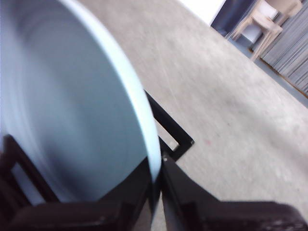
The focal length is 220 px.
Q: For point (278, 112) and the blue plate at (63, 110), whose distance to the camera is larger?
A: point (278, 112)
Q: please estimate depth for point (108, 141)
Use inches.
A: 6.0 inches
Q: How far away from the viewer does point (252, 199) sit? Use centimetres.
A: 36.8 centimetres
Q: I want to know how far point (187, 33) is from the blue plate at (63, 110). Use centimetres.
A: 61.4 centimetres
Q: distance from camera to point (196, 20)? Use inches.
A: 31.6 inches
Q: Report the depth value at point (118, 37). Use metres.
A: 0.519 metres
